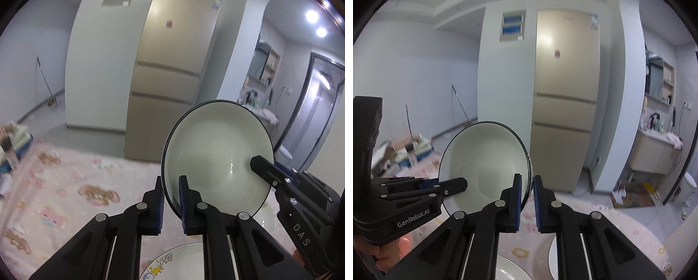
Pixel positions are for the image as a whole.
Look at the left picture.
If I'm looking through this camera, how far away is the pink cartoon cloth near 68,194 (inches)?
Its depth is about 8.6 in.
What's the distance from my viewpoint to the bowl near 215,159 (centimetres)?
I'd estimate 14.6 cm.
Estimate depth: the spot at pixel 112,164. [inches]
The depth is 13.3 in.
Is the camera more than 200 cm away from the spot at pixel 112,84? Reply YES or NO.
NO
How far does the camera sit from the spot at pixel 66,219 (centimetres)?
I'd estimate 17.2 cm.
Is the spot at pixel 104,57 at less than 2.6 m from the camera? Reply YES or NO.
YES
